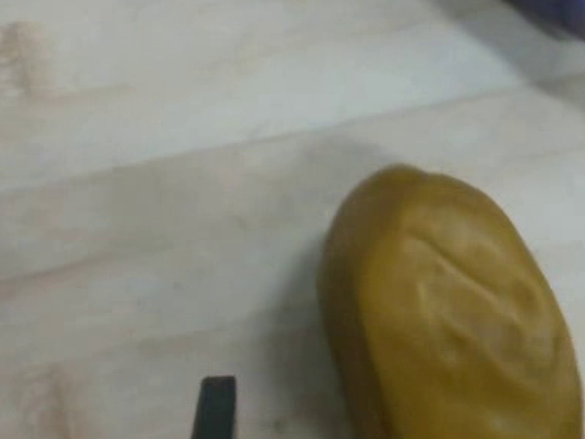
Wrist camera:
Checking: how far is pixel [553, 49] from pixel [254, 410]? [centimetres]
~14.7 cm

Give a pixel on the lumpy yellow-brown potato, and its distance along the optical axis in centimetres.
[456, 348], 20.6 cm

